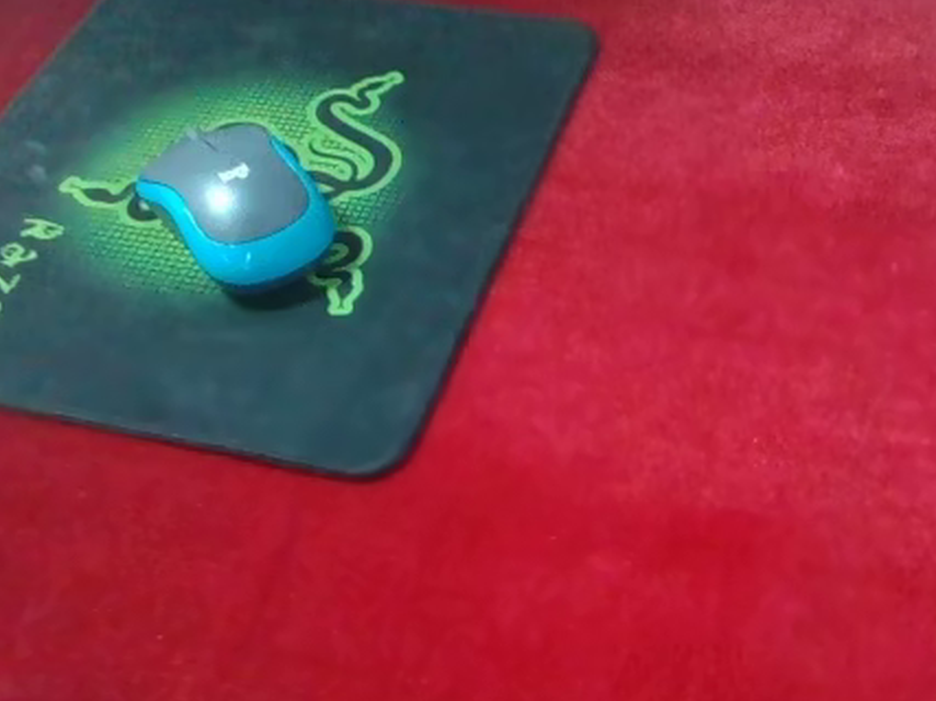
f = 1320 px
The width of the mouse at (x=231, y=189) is 7 cm.
